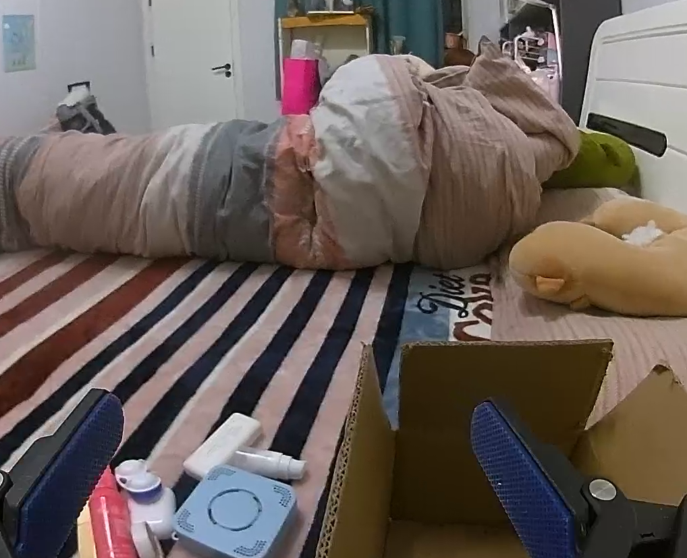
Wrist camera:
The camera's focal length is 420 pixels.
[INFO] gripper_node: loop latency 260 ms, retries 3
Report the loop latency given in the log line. 260 ms
Length of the straight line joining the pink tube at <114, 530> and the small white bottle at <271, 463> (cm)? 14.7 cm
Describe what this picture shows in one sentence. A gripper with two blue-padded jaws is over a bed with a striped cover, where a few small items lie beside an open box, with a bundled quilt and a tan plush toy further back.
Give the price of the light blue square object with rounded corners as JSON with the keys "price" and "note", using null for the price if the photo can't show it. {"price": null, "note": "The photo does not show what this object cost."}
is the small white bottle at <271, 463> nearer to camera compared to point <586, 79>
Answer yes or no. yes
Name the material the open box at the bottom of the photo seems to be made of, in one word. Cardboard
